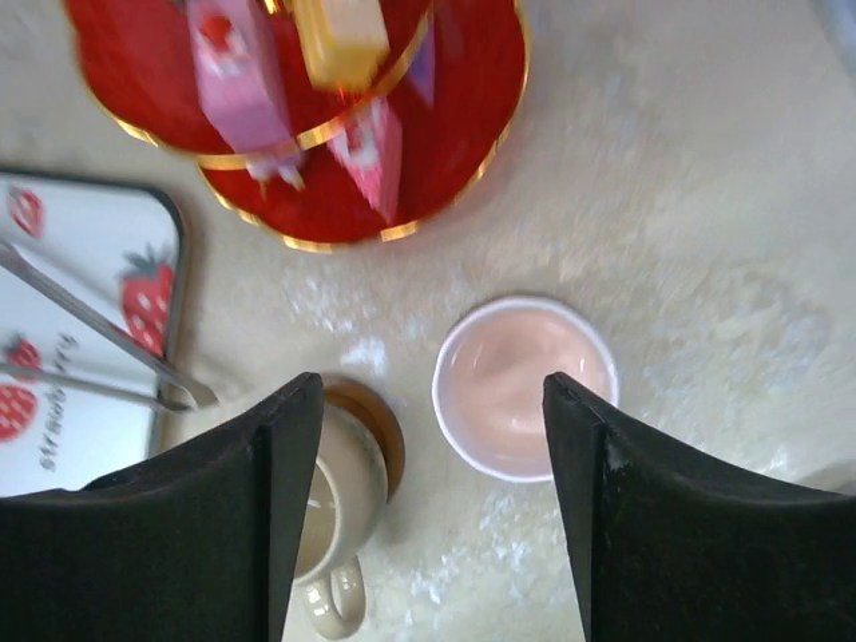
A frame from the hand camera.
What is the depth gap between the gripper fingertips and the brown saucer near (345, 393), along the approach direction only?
About 10.9cm
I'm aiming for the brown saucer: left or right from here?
Left
